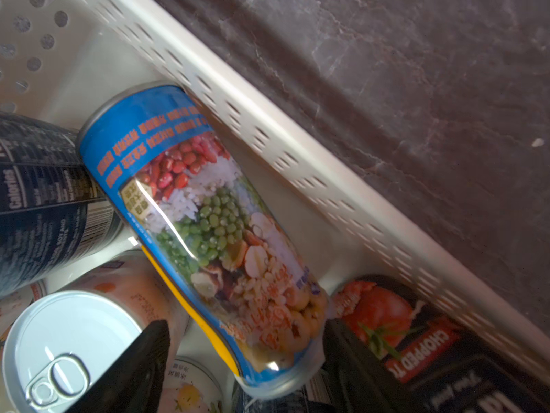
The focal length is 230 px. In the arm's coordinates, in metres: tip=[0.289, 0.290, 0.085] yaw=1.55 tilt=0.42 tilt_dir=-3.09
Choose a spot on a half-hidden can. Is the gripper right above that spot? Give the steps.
Half-hidden can: at (218, 247)
Where the gripper would land: (244, 325)
Gap right in the image: about -0.012 m
Gap up in the image: about 0.033 m
Image right, in the arm's axes = (cos(yaw), sin(yaw)) = (cos(1.55), sin(1.55)) = (0.021, 1.000)
Image up, in the arm's axes = (-sin(yaw), cos(yaw)) = (-1.000, 0.021)
Move = gap right * image right + gap up * image up = -0.012 * (0.021, 1.000) + 0.033 * (-1.000, 0.021) = (-0.033, -0.011) m
New position = tip + move = (0.289, 0.290) + (-0.033, -0.011) = (0.256, 0.279) m
Length of the move = sqrt((-0.033)^2 + (-0.011)^2) = 0.035 m
Lined up (within 0.02 m)? 0.035 >= 0.02, so no
